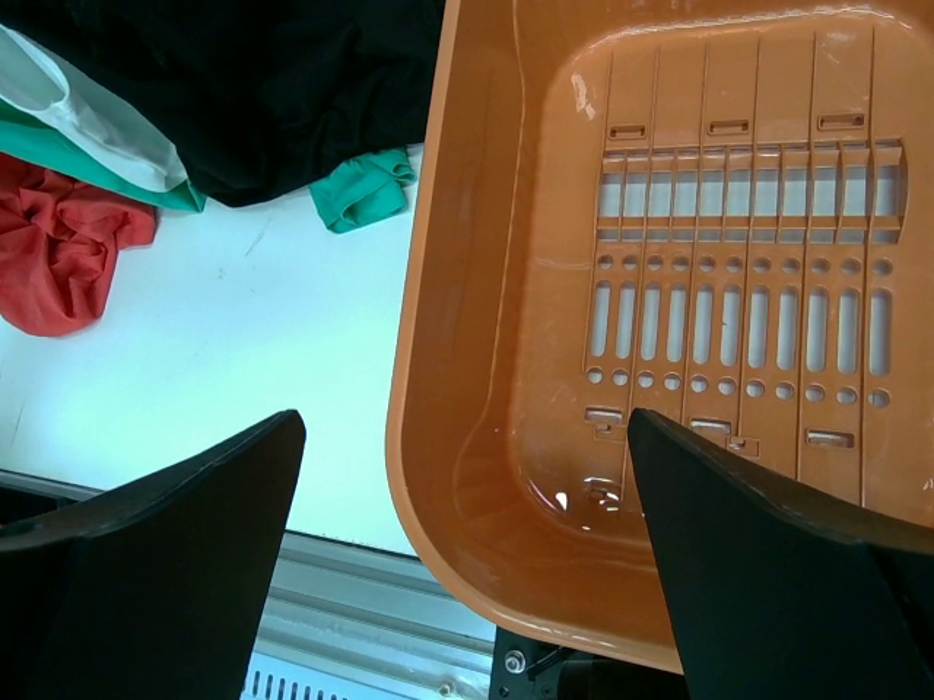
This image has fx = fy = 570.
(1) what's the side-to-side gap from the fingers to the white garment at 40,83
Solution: Around 27.0 centimetres left.
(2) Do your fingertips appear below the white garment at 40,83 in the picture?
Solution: Yes.
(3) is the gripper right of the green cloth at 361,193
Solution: yes
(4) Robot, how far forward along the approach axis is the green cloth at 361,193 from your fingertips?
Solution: Looks like 30.4 centimetres.
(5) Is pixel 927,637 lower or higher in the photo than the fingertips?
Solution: In the photo, pixel 927,637 appears lower than the fingertips.
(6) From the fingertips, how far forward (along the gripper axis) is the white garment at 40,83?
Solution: About 27.8 centimetres, forward only.
